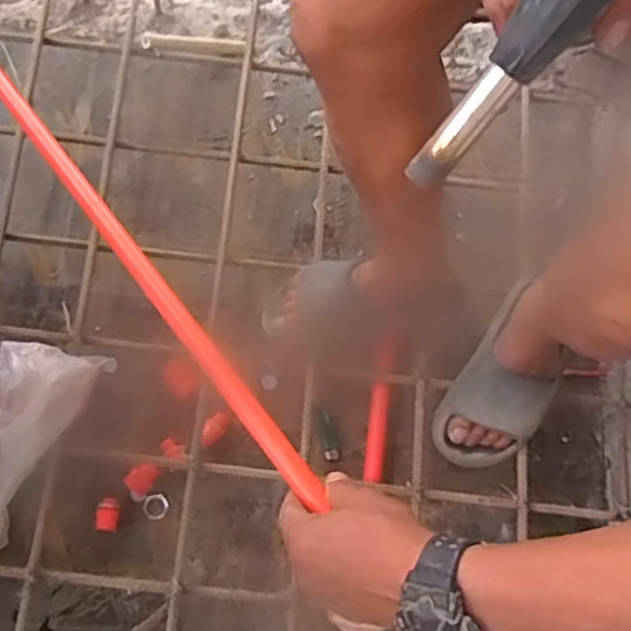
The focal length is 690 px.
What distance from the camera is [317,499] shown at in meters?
0.517

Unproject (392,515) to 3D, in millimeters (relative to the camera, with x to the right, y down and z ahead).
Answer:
(47, 124, 423)

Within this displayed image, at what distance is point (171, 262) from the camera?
3.319 feet

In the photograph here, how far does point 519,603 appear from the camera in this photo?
342 mm

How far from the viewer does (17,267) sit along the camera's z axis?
3.288 ft

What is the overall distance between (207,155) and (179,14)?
1.043 feet

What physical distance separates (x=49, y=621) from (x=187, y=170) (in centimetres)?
68.5

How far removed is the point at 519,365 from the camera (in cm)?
88.6

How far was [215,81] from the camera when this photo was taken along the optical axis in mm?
1151

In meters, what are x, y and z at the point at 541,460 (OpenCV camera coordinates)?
(0.332, 0.216, 1.032)

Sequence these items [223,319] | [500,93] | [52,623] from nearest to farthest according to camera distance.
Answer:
1. [500,93]
2. [52,623]
3. [223,319]

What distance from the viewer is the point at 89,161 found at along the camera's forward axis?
1.072m

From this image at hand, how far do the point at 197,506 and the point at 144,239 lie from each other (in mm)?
395

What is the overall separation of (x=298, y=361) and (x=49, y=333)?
13.67 inches

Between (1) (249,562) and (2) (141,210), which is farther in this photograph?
(2) (141,210)

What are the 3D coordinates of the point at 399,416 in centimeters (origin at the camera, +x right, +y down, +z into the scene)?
(11.9, 14.5, 99.0)

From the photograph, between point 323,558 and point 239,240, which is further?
point 239,240

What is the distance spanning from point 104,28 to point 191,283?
0.505 meters

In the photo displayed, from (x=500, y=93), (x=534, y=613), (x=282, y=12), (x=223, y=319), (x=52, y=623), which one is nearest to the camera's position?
(x=534, y=613)

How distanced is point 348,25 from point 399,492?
23.51 inches

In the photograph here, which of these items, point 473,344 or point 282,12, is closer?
point 473,344

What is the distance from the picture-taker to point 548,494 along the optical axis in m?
1.013

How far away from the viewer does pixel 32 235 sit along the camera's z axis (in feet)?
3.157
